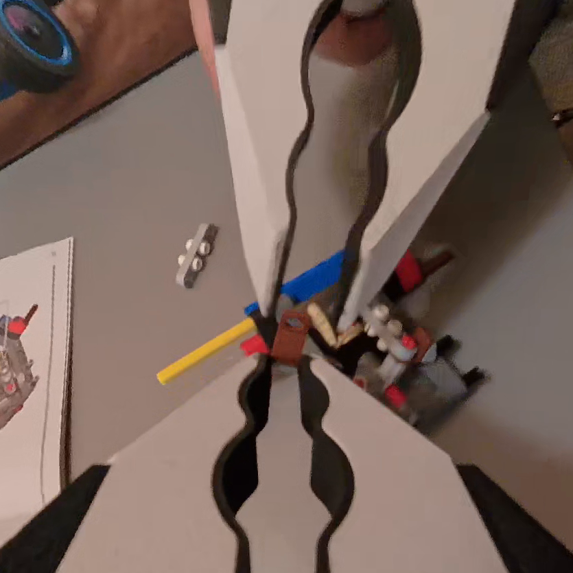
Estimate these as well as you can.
(1) I'd like the distance from the camera to pixel (x=208, y=148).
Solution: 29.0 centimetres
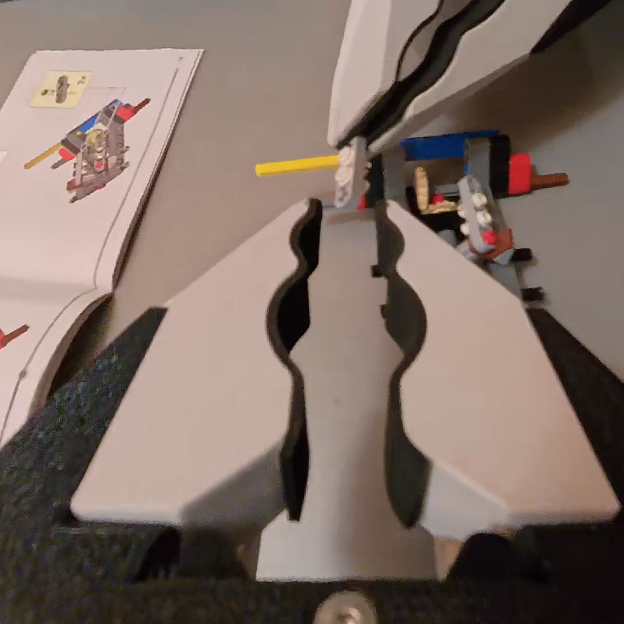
(2) I'd like the distance from the camera to pixel (x=170, y=451).
Solution: 7.4 centimetres
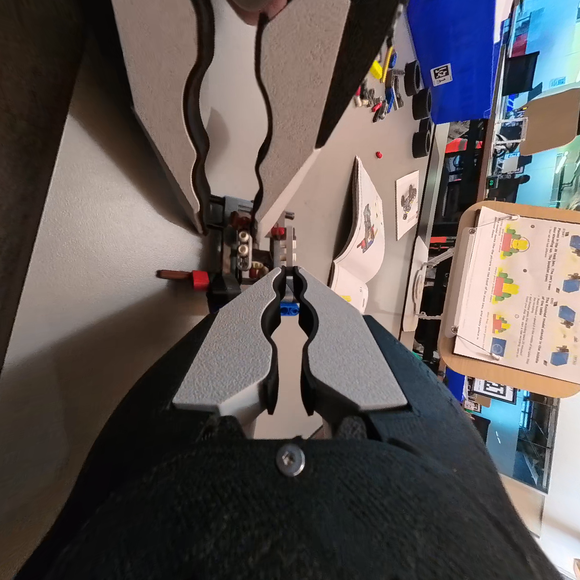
(3) I'd like the distance from the camera to pixel (x=454, y=414).
Solution: 6.2 centimetres
